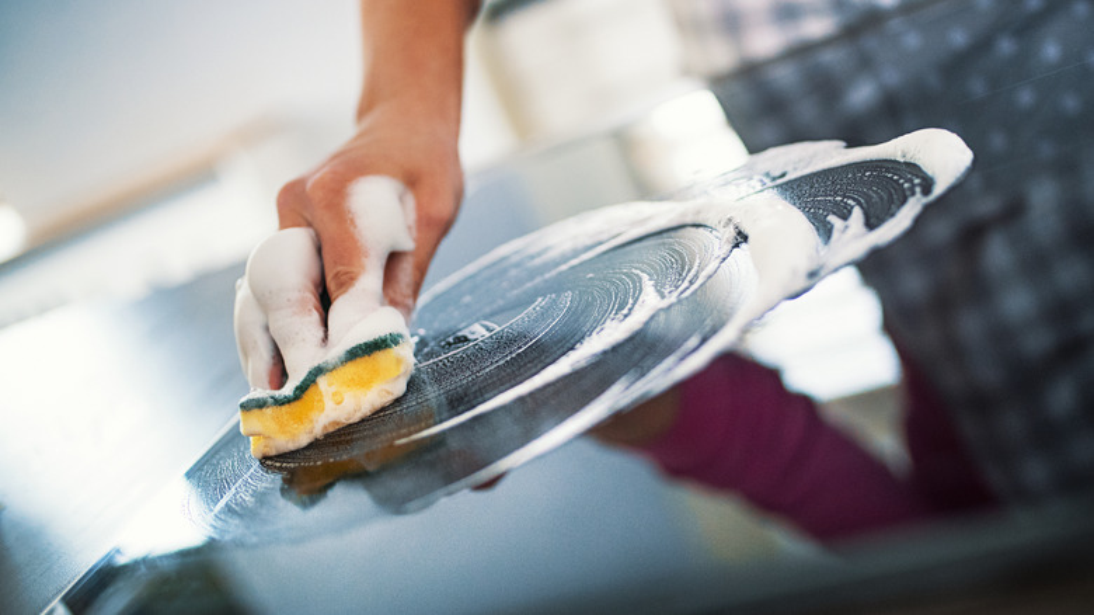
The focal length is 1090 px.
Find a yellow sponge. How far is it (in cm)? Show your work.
Pixel: (328, 396)
Opposite edges: (247, 435), (413, 353)
Span in pixels = √((413 − 247)² + (435 − 353)²) = 185 px
True span ≈ 9.0 cm
Distance from the camera = focal length × true span / span in pixels = 1090 × 9.0 / 185 = 53.0 cm
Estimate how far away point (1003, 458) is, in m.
0.323
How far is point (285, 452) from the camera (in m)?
0.535
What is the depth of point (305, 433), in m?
0.529
